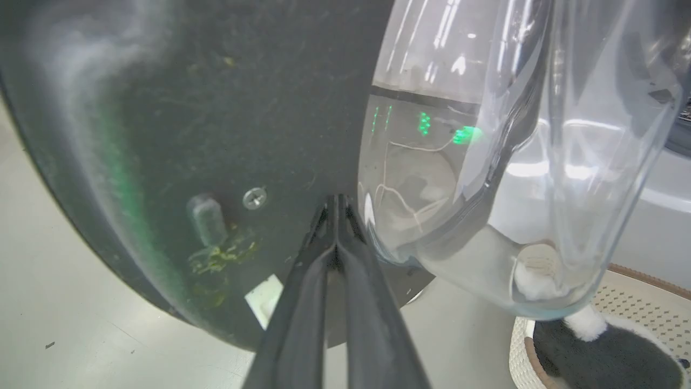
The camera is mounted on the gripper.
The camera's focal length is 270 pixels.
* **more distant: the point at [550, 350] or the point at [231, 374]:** The point at [231, 374].
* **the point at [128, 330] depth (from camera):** 57.8 cm.
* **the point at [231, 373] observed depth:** 51.8 cm.
